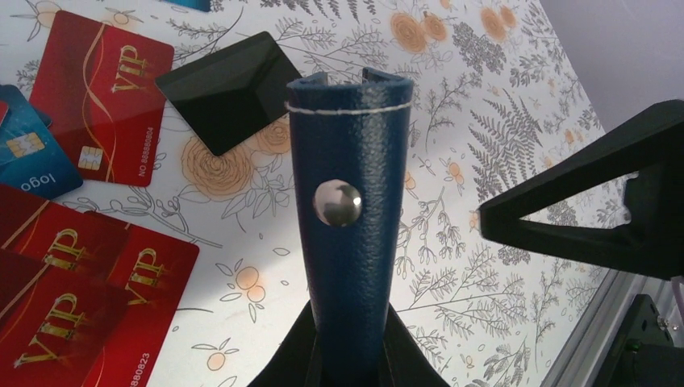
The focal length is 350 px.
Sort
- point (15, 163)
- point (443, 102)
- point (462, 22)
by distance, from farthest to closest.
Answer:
point (462, 22)
point (443, 102)
point (15, 163)

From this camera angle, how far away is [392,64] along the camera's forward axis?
29.0 cm

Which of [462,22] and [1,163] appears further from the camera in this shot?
[462,22]

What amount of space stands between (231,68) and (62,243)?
12.9 centimetres

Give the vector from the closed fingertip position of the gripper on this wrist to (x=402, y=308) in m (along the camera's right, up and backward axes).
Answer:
(0.038, -0.044, -0.140)

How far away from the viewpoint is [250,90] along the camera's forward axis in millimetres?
217

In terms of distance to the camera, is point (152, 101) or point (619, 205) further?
point (619, 205)

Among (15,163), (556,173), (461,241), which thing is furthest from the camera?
(461,241)

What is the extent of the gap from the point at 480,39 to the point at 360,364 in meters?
0.39

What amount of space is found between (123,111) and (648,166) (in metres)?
0.23

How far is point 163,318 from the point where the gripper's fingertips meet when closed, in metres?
0.11

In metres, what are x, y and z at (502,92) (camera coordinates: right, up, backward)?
(0.167, 0.106, -0.367)

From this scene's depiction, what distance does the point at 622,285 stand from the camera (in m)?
0.39

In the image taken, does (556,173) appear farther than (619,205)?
No

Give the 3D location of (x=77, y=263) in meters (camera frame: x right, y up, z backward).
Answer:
(-0.117, -0.031, -0.151)

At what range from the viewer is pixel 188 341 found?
0.17 m

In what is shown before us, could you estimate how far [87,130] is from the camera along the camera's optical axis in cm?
16.7

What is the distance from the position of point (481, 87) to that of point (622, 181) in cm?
27.8

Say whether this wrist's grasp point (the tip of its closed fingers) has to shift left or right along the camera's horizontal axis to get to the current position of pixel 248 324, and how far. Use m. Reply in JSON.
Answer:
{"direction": "left", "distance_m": 0.052}

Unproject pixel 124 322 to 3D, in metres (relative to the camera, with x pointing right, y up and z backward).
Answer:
(-0.098, -0.059, -0.155)

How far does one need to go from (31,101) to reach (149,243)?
0.08 m

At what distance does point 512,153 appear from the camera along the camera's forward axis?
34.9cm

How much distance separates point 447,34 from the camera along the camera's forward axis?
343mm

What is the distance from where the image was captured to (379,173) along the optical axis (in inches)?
1.88

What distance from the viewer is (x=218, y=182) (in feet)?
0.64

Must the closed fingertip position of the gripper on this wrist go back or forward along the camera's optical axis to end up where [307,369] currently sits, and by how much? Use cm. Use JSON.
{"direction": "back", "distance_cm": 3.6}

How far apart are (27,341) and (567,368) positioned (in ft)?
1.25
